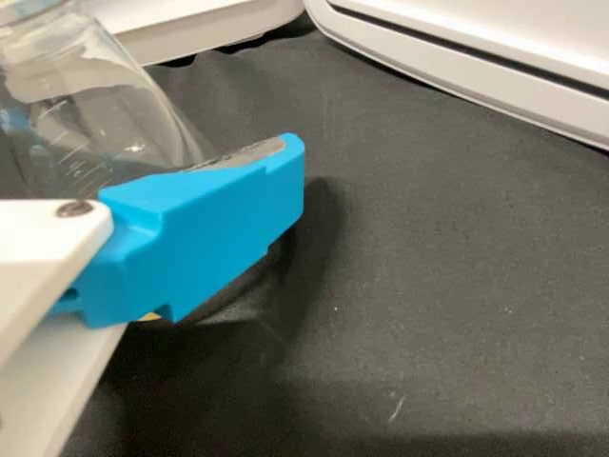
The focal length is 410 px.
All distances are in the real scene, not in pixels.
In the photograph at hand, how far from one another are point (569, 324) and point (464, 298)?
0.032 metres

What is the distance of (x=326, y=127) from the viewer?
8.92 inches

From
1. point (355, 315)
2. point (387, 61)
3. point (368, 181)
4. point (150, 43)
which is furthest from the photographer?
point (150, 43)

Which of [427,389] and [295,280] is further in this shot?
[295,280]

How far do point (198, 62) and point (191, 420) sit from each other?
24.2cm

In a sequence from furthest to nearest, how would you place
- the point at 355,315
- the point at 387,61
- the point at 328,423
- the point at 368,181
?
the point at 387,61 → the point at 368,181 → the point at 355,315 → the point at 328,423

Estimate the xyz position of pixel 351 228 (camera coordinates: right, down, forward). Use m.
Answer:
(0.022, 0.000, 0.179)

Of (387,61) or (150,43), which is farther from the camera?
(150,43)

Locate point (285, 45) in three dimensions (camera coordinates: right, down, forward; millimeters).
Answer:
(-10, -130, 296)

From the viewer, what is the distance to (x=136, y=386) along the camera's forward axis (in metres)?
0.152

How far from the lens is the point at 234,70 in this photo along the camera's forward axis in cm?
28.1

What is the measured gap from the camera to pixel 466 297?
14.9 centimetres

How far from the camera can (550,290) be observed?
0.475ft

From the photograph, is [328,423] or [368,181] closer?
[328,423]

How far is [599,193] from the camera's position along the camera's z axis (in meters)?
0.166

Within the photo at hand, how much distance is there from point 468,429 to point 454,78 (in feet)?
0.535

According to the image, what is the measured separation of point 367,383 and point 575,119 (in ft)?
0.452

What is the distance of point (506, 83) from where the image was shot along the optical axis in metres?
0.189

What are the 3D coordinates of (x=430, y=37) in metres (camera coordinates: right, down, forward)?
(0.065, -0.097, 0.211)

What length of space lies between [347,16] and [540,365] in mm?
212

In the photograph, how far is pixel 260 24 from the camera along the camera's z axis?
0.972 ft

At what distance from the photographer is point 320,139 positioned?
0.726ft

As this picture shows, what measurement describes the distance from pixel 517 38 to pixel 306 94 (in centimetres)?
11.5
